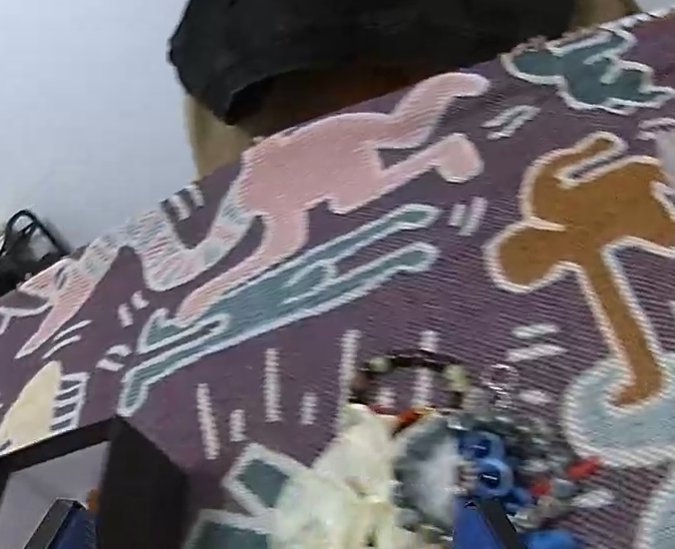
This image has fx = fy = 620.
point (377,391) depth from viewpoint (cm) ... 29.6
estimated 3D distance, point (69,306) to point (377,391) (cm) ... 34.9
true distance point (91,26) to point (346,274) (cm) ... 153.4
